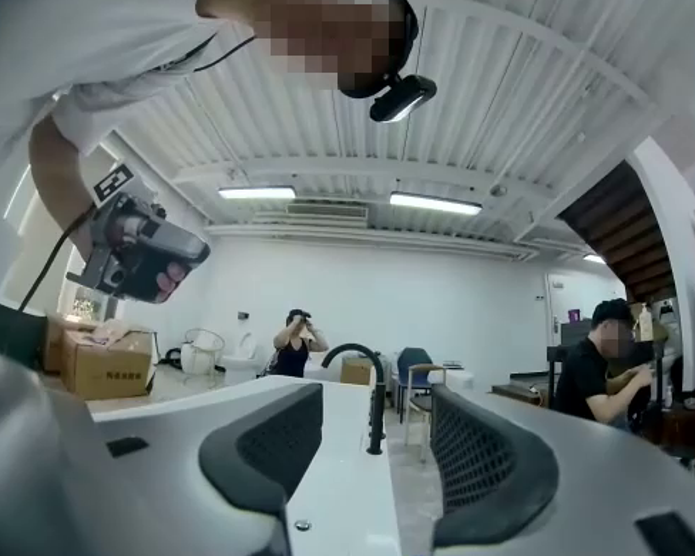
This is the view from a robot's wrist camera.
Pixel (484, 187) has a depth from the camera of 2.12 m.
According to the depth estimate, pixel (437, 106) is 1.54 m from the camera.
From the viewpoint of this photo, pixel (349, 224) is 3.33 m away.
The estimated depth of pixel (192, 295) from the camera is 3.76 m.
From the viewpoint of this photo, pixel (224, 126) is 2.03 m away.
